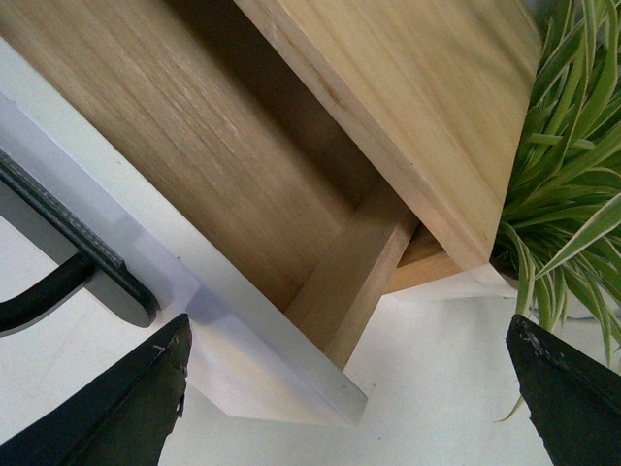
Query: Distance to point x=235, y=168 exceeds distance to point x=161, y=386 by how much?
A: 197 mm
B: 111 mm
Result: B: 111 mm
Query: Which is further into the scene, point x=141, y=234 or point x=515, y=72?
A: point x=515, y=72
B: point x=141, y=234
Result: A: point x=515, y=72
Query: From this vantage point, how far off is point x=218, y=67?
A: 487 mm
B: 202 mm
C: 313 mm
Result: B: 202 mm
